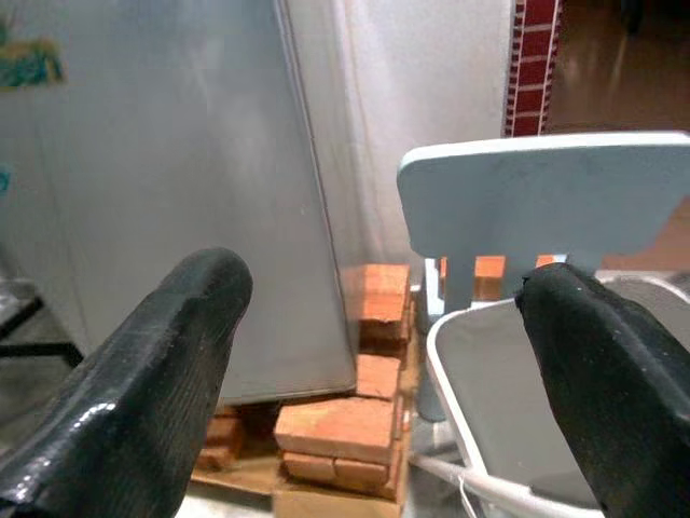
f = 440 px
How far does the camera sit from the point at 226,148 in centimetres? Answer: 48.7
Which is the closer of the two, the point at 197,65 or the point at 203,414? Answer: point at 203,414
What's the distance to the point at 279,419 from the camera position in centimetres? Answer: 76.8
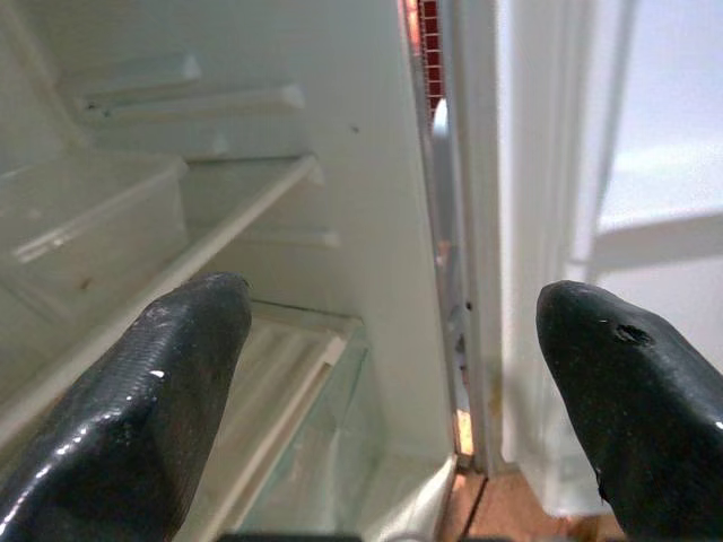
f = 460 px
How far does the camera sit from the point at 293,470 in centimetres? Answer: 39.2
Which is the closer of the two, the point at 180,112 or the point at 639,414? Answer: point at 639,414
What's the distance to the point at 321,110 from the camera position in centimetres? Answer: 34.5
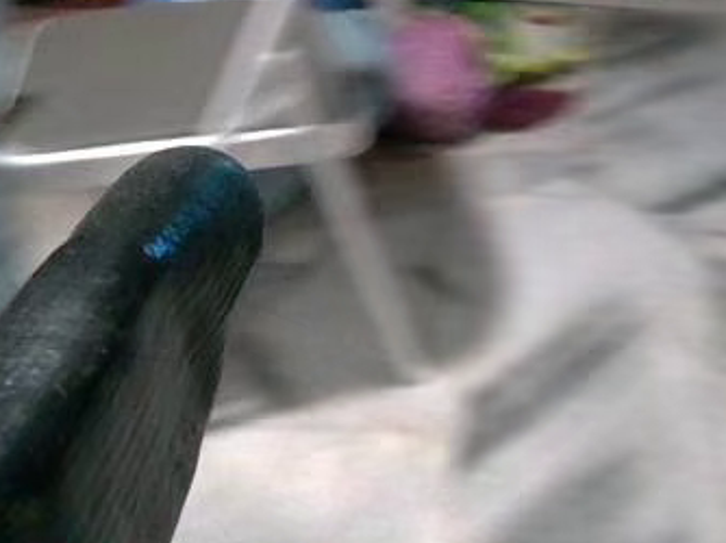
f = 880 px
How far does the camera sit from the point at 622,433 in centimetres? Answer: 102.8
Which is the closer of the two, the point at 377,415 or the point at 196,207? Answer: point at 196,207
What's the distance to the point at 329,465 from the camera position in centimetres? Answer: 103.5
